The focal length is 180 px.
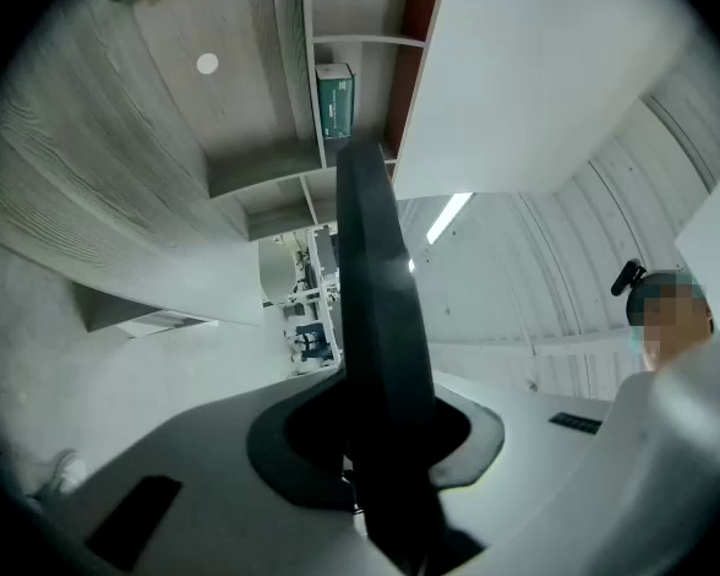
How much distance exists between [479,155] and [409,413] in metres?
0.624

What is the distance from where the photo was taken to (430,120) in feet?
0.992

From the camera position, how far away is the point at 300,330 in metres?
3.163

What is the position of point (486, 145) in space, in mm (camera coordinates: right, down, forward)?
(339, -384, 355)

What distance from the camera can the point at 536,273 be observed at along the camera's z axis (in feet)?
3.988

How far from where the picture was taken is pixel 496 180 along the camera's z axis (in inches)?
19.35

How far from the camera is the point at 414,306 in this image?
71 mm

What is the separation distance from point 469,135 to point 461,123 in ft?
0.160

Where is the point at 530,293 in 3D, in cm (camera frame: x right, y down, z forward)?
(154.6, 6.4, 130.6)

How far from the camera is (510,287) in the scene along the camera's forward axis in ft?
5.006

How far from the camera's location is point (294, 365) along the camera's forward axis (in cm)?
324.7

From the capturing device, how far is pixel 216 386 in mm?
1651

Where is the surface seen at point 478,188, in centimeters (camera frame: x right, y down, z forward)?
(41.3, -35.0, 52.7)

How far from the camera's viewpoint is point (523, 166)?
416 mm
